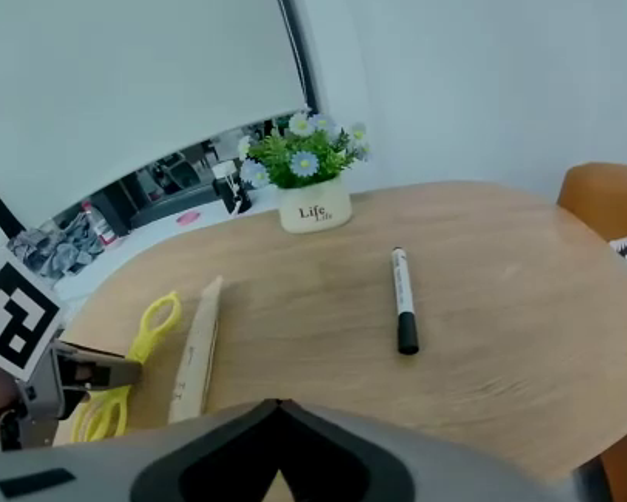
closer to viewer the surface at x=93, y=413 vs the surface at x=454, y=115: surface at x=93, y=413
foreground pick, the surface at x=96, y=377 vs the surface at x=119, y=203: surface at x=96, y=377
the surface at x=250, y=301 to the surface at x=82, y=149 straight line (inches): 38
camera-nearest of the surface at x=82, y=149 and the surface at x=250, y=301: surface at x=250, y=301
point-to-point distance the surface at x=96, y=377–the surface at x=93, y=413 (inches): 4
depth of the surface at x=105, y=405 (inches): 6
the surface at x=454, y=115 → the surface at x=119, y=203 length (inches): 49
